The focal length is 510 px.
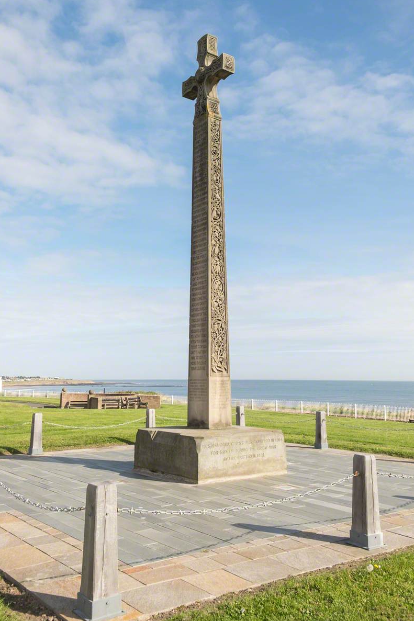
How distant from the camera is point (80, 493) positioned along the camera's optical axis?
8778 millimetres

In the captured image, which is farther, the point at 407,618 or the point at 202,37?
the point at 202,37

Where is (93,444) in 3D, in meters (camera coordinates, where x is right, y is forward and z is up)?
(-3.44, 15.49, -4.07)

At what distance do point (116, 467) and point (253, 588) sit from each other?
709cm

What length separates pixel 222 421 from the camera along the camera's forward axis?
1088cm

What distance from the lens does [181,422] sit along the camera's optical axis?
21.0 metres

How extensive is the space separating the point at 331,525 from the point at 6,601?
430cm

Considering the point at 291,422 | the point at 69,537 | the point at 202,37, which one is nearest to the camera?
the point at 69,537

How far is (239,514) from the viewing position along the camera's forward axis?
25.1ft

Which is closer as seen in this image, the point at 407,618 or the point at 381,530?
the point at 407,618

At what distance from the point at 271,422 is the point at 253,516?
1484cm

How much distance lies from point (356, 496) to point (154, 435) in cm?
515

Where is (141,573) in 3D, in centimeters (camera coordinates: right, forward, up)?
(-67, 519, -268)

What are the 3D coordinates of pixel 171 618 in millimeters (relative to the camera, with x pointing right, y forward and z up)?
(-290, 4225, -2552)

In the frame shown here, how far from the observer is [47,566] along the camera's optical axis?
539 centimetres

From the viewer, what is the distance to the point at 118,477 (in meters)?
10.1

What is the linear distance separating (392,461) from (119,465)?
6.76 metres

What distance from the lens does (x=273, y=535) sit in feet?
21.4

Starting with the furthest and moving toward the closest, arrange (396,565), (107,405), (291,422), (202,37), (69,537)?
(107,405) > (291,422) > (202,37) > (69,537) > (396,565)

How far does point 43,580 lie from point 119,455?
339 inches

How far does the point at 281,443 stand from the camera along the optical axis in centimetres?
1087

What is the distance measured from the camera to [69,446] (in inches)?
592
